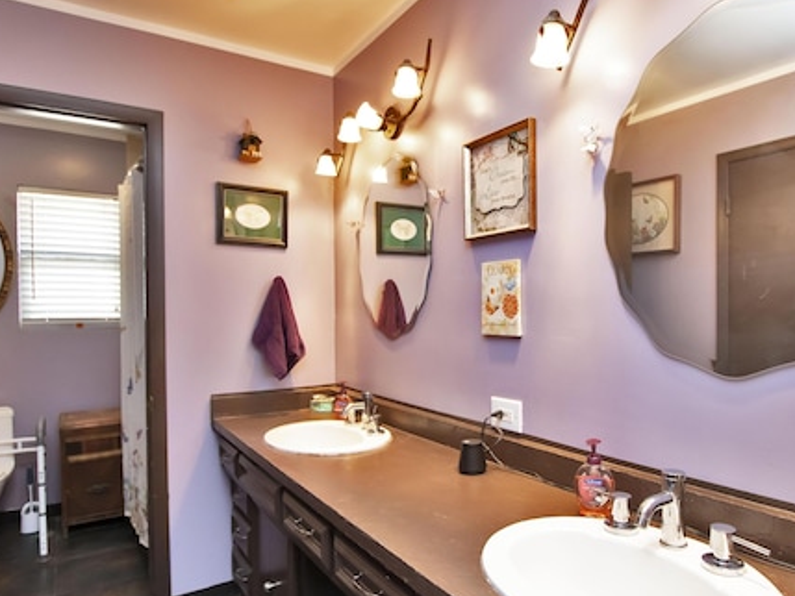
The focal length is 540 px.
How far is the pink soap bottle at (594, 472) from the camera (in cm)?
117.1
